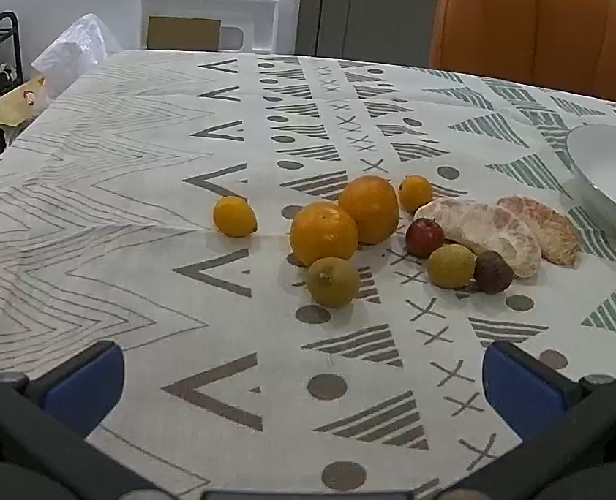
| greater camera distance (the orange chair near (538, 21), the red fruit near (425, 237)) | the orange chair |
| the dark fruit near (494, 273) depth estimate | 12.1 inches |
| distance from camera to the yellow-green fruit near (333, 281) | 11.1 inches |
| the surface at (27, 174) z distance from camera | 14.0 inches |
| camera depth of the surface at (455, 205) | 14.1 inches |
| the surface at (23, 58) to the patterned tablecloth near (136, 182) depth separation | 52.1 inches |
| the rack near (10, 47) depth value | 64.1 inches |
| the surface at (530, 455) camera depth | 2.8 inches |
